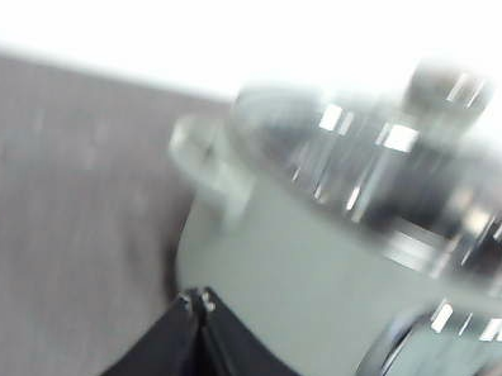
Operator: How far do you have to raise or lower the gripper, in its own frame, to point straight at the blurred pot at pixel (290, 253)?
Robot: Down 61 mm.
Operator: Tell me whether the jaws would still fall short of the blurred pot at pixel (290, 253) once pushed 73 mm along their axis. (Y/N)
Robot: Y.
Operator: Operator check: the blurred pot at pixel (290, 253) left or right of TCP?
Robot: Right.
